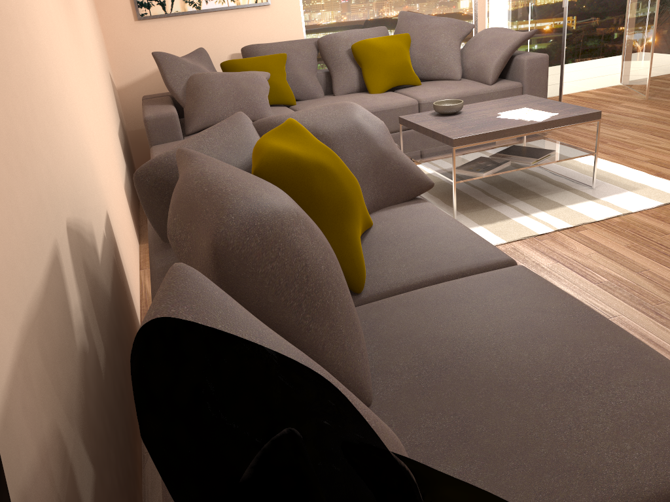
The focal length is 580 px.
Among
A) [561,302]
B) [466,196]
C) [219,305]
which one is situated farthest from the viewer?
[466,196]

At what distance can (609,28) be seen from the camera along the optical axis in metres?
10.2

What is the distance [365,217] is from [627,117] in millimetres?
4696

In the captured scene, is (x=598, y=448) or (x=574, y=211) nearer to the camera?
(x=598, y=448)

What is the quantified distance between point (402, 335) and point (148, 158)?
4830 mm

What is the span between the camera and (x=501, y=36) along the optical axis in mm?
5253

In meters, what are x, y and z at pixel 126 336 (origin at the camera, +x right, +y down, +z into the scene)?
(-0.88, 0.36, 2.45)

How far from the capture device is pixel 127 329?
2.52 metres

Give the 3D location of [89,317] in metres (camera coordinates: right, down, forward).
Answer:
(-0.75, 0.20, 1.76)

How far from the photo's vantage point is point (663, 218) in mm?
3565

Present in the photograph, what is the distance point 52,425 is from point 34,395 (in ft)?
0.33

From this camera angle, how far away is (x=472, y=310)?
1.75m

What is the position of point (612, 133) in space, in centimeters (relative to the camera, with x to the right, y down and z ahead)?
(257, -110, 539)

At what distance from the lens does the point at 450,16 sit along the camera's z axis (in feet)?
20.7

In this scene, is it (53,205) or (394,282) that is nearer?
(53,205)

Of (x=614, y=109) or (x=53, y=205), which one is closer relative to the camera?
(x=53, y=205)

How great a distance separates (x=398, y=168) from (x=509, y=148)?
1.89 m

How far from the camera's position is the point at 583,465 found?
119 cm

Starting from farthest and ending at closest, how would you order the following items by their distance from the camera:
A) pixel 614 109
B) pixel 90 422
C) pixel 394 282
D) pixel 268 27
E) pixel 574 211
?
pixel 614 109 > pixel 268 27 > pixel 574 211 > pixel 394 282 > pixel 90 422

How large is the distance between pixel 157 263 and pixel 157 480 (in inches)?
30.8

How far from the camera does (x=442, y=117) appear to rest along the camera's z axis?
13.8ft

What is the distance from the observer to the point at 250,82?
4.66 m

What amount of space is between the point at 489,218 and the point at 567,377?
2.51 meters
